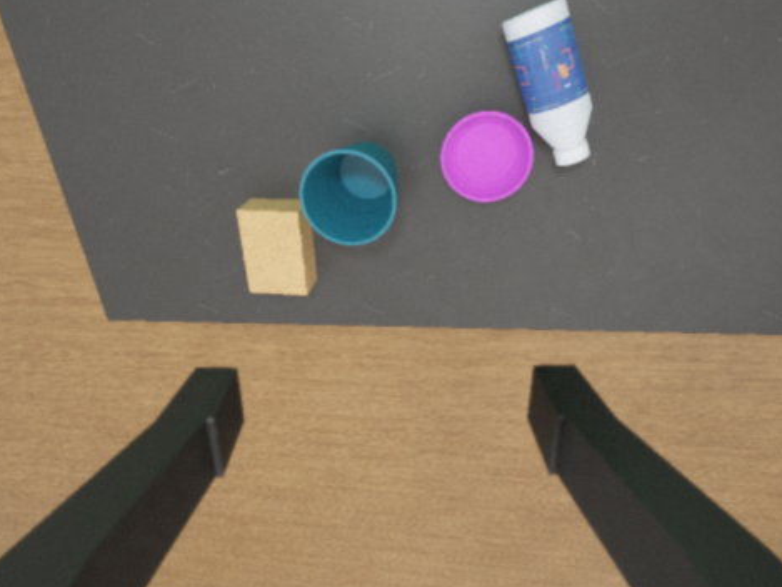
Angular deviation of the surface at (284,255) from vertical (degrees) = 90°
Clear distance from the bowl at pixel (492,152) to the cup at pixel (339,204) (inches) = 2 inches
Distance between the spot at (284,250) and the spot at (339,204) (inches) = 3 inches
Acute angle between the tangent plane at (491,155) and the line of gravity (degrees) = 90°
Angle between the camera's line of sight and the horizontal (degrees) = 61°
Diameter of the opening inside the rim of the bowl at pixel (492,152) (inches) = 3 inches
